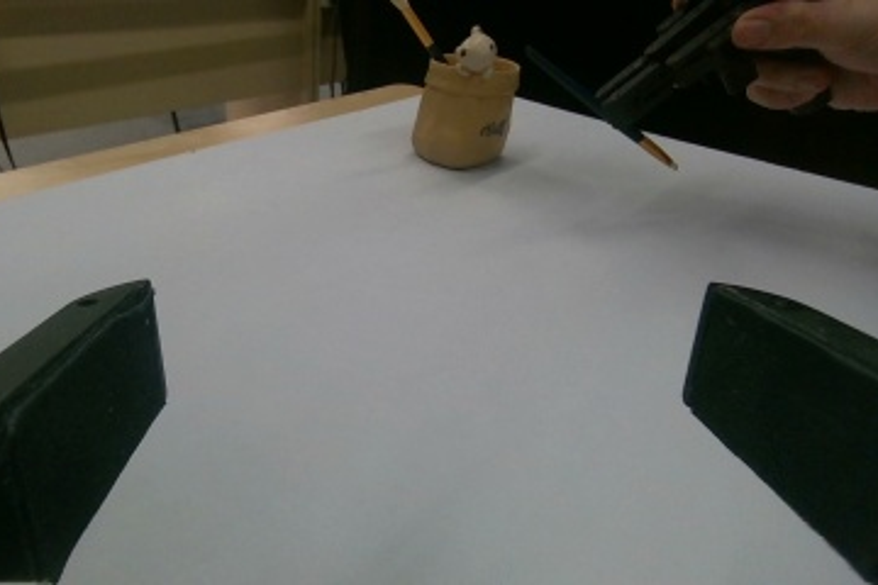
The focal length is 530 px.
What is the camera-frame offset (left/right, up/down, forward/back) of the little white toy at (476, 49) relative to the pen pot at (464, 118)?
right: 3 millimeters, up: 39 millimeters, back: 32 millimeters
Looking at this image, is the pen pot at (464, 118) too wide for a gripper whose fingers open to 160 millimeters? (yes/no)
no
